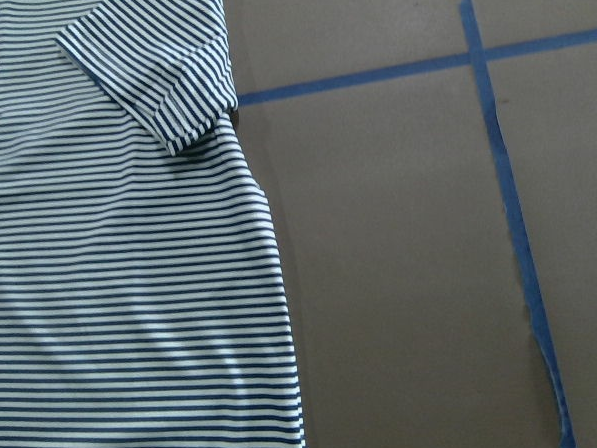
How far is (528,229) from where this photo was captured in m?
0.293

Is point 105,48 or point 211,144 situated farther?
point 105,48

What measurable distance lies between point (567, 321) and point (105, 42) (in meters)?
0.386

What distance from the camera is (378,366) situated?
0.946 ft

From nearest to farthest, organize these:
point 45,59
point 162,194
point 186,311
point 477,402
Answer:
point 477,402 < point 186,311 < point 162,194 < point 45,59

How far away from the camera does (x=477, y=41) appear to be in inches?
12.92

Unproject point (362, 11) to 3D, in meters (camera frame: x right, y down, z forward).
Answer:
(0.048, -0.160, 0.348)

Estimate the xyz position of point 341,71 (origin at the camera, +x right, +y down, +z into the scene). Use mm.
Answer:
(31, -112, 339)

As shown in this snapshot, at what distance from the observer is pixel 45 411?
312mm

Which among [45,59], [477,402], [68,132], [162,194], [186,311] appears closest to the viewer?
[477,402]

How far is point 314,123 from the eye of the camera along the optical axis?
33.3cm

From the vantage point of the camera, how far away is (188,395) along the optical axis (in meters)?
0.300

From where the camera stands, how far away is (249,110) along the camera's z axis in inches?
13.53

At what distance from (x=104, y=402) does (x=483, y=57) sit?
35.1 centimetres

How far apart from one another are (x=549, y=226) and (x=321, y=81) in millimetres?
184

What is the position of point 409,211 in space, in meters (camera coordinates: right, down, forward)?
(0.074, -0.008, 0.308)

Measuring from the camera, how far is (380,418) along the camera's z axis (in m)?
0.281

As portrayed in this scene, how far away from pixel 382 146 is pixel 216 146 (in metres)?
0.117

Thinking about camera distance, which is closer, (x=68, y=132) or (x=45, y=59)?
(x=68, y=132)

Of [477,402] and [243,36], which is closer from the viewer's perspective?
[477,402]

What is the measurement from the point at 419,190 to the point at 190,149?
167mm

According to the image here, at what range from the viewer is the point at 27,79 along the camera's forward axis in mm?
382

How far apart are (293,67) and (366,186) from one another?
108 millimetres
